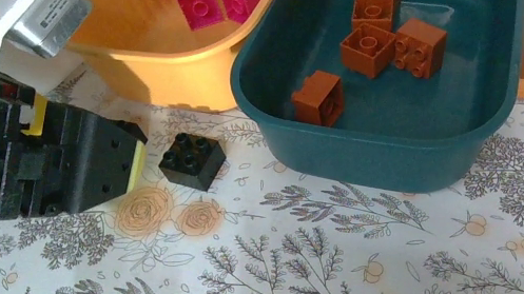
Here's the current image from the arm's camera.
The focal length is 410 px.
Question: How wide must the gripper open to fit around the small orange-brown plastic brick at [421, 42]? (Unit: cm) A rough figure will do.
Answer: approximately 4 centimetres

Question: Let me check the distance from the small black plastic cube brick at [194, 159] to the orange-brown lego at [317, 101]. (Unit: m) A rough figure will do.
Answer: approximately 0.09 metres

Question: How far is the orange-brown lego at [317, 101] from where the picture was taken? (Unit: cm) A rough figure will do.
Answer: approximately 27 centimetres

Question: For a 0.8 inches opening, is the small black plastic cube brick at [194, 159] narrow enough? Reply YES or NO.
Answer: NO

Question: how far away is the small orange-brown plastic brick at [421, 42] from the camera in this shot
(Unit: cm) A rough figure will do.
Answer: approximately 29 centimetres

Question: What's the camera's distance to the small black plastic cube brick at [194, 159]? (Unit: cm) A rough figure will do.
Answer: approximately 27 centimetres

